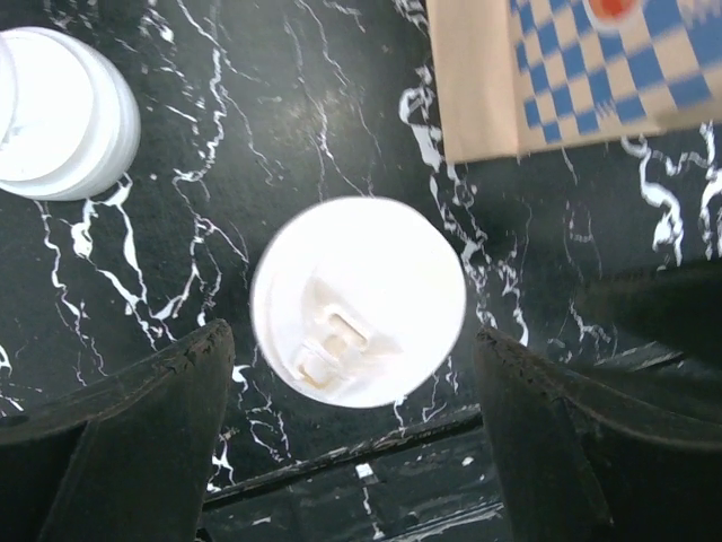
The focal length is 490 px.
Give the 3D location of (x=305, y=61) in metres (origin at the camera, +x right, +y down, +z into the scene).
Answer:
(-0.033, -0.125, 0.292)

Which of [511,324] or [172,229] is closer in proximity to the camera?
[172,229]

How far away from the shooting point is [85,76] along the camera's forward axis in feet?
0.812

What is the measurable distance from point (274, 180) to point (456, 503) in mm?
263

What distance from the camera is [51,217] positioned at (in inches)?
11.31

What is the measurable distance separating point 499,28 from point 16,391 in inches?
13.66

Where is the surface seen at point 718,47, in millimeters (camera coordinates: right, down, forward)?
(85, -53, 116)

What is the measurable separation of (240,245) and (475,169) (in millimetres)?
157

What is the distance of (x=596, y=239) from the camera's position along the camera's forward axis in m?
0.334

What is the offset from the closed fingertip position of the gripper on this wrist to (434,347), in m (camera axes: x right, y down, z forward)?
(0.035, 0.014, 0.064)

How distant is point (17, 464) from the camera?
0.052 metres

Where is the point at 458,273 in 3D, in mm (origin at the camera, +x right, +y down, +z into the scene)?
(42, 1, 210)

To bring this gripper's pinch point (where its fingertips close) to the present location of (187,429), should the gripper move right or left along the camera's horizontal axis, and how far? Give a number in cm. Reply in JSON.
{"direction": "left", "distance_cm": 3.4}

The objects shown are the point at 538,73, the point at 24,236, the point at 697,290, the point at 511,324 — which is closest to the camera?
the point at 697,290

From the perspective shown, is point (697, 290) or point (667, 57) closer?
point (667, 57)

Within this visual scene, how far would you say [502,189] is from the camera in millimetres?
320

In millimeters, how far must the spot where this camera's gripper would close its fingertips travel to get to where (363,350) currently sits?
60

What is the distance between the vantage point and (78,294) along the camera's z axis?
29.6cm

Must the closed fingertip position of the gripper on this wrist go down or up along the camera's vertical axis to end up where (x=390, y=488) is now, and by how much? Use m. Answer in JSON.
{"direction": "down", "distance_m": 0.137}

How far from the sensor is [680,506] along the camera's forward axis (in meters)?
0.054

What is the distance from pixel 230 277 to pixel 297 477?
0.147 metres

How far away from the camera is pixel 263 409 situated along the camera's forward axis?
32.3 centimetres

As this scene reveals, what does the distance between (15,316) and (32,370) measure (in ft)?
0.116

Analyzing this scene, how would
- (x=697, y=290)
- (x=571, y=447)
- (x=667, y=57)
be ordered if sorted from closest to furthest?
1. (x=571, y=447)
2. (x=667, y=57)
3. (x=697, y=290)

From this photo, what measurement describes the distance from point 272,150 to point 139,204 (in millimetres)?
87

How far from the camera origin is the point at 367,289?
0.670 ft
